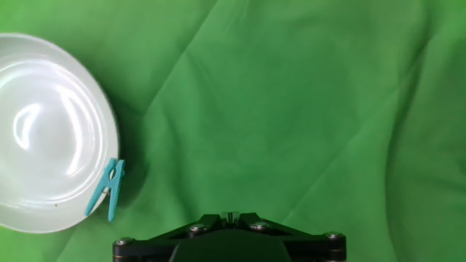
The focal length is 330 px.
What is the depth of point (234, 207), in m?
0.341
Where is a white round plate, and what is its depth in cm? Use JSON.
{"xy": [59, 135], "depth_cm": 34.4}
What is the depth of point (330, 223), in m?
0.333
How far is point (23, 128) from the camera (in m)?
0.346
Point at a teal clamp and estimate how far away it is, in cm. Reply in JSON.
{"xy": [111, 183], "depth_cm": 30.8}
